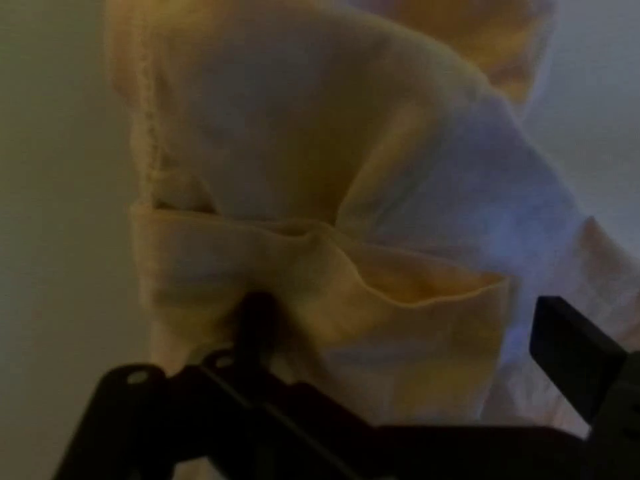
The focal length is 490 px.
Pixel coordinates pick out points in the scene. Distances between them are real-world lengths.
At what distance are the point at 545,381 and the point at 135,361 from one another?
15.2 centimetres

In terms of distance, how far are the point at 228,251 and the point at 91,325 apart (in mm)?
73

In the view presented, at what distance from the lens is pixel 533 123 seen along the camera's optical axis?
158 millimetres

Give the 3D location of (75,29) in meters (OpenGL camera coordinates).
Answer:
(-0.076, 0.066, -0.151)

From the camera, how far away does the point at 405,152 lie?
0.134 metres

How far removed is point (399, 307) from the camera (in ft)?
0.478

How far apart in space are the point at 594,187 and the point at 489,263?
0.045 m

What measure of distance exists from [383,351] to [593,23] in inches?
4.67

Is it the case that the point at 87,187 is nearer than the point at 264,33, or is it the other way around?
the point at 264,33

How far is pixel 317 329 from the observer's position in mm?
151

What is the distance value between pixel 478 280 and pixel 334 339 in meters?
0.049

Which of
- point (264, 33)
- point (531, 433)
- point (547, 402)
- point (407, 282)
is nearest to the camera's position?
point (531, 433)

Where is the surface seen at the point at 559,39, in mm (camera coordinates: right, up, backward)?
(73, 61, -151)

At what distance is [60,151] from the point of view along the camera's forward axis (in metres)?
0.160

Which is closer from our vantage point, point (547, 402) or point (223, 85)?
point (223, 85)

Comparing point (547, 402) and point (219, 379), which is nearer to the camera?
point (219, 379)

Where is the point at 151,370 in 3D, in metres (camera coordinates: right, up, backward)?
(-0.038, -0.029, -0.109)

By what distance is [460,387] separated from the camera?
16.2cm

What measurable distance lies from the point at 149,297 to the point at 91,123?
0.060m

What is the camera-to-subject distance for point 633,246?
16.6 cm

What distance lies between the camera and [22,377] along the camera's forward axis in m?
0.188

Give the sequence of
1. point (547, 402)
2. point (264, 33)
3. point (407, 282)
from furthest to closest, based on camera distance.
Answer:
point (547, 402) → point (407, 282) → point (264, 33)

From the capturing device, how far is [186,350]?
6.21 inches
